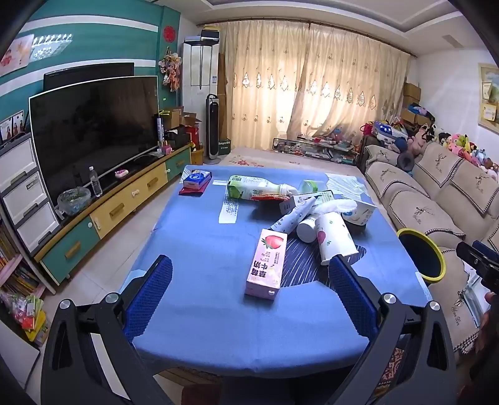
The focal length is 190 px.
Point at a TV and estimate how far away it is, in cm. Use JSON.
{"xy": [94, 131], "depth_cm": 109.3}
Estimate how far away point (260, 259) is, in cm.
29.3
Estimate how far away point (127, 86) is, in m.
1.25
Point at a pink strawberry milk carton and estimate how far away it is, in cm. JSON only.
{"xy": [267, 263], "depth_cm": 28.9}
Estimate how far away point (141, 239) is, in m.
1.31
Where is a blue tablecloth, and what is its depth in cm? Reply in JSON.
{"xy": [203, 249], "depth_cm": 35.2}
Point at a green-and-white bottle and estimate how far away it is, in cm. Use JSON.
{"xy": [256, 187], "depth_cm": 47.0}
